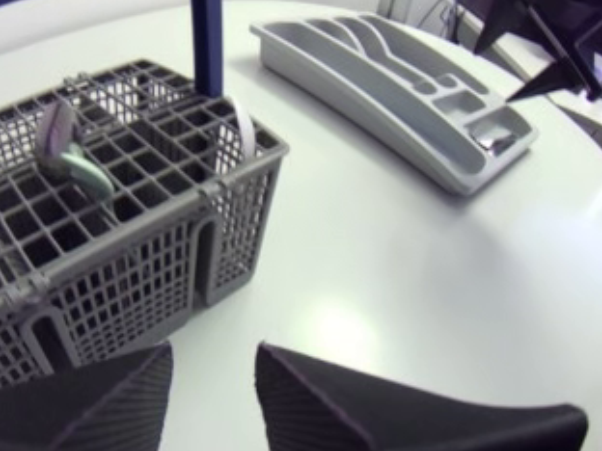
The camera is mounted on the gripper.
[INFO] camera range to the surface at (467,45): 51 inches.
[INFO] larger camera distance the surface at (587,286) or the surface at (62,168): The surface at (587,286).
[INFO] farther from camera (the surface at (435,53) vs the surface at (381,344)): The surface at (435,53).
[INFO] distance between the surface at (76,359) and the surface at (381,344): 8 inches.
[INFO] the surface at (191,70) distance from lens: 21 inches.
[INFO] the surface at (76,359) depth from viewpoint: 8 inches.
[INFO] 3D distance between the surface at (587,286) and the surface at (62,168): 20 inches.
